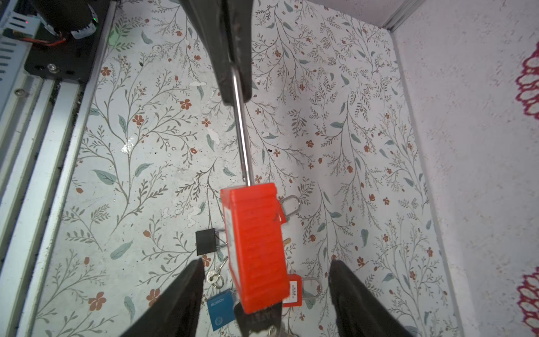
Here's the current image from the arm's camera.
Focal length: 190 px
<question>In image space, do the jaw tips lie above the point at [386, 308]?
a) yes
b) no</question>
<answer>a) yes</answer>
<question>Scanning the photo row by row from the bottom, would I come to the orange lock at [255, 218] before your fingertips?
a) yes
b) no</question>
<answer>b) no</answer>
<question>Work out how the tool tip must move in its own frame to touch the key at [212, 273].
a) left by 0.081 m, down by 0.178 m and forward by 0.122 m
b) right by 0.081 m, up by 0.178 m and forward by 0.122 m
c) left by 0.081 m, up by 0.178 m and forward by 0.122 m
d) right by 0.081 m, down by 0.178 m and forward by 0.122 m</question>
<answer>a) left by 0.081 m, down by 0.178 m and forward by 0.122 m</answer>
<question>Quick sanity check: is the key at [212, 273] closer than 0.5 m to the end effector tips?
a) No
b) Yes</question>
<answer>b) Yes</answer>
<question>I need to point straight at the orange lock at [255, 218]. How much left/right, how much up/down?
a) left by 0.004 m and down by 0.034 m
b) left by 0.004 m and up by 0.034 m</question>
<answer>b) left by 0.004 m and up by 0.034 m</answer>
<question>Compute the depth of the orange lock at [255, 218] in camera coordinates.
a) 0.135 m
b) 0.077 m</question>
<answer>b) 0.077 m</answer>
